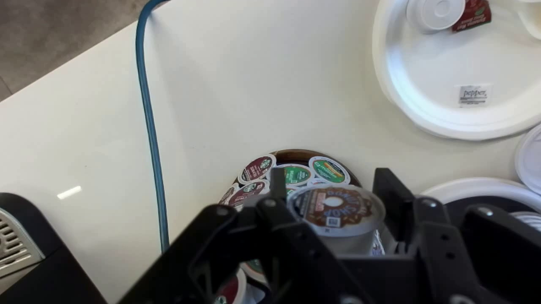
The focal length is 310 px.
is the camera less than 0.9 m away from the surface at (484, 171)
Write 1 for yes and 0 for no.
1
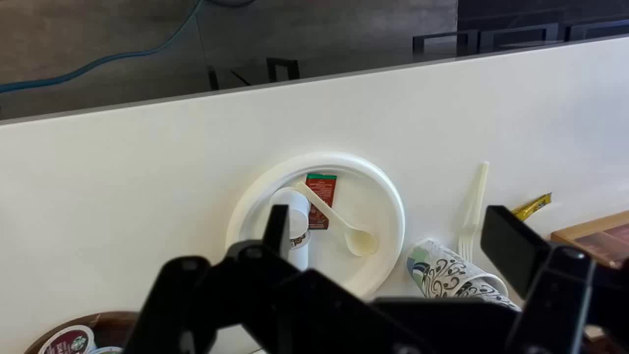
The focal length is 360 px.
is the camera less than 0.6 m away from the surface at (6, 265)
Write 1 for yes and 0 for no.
1
